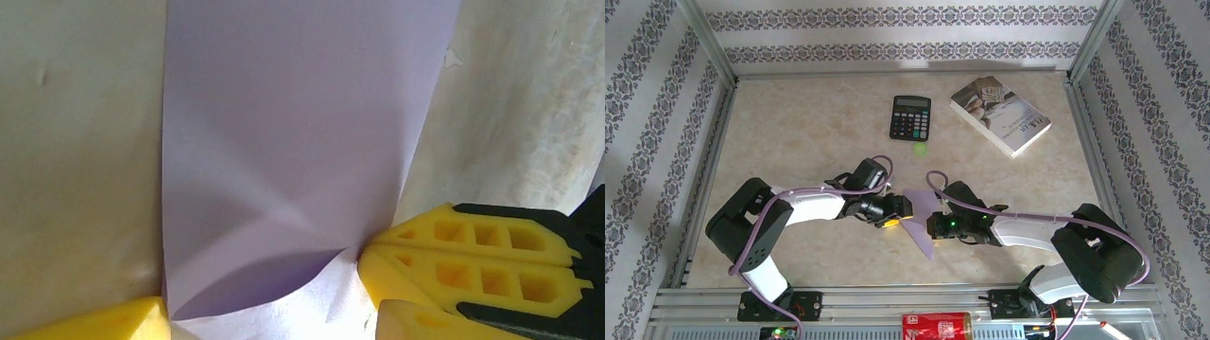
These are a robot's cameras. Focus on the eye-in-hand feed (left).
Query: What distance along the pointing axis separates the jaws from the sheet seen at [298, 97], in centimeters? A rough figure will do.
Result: 3 cm.
